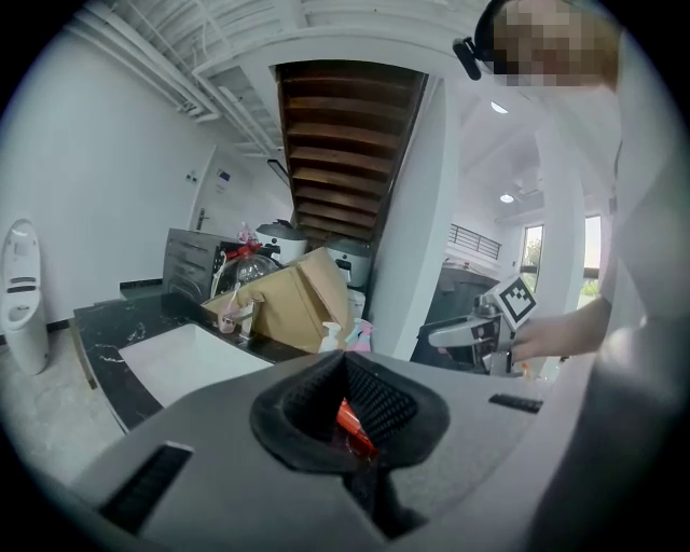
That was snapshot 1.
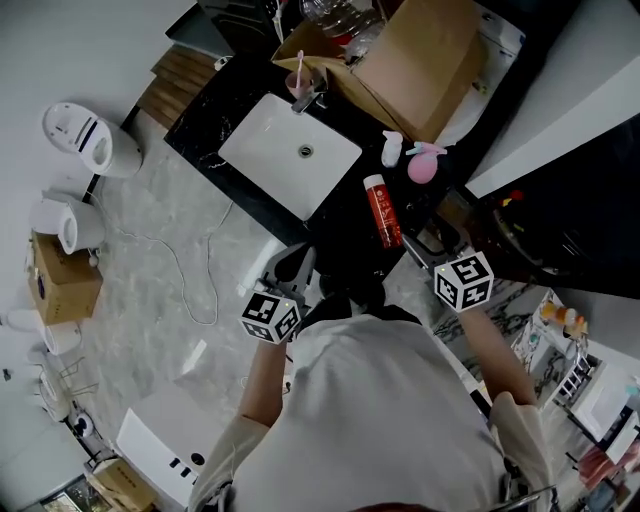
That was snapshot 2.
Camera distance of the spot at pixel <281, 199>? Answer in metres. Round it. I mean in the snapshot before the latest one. 3.8 meters
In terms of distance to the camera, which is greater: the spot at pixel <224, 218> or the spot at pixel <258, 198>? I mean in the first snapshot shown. The spot at pixel <258, 198>
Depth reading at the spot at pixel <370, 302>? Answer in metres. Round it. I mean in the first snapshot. 2.1 meters
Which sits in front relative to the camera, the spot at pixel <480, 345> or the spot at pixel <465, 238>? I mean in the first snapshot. The spot at pixel <480, 345>
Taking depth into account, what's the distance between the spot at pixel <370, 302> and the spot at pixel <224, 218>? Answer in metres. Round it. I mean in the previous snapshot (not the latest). 2.9 meters
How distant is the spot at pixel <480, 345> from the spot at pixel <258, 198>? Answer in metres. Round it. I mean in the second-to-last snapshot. 4.2 meters
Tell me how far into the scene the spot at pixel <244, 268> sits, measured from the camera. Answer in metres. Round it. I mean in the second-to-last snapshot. 0.8 meters
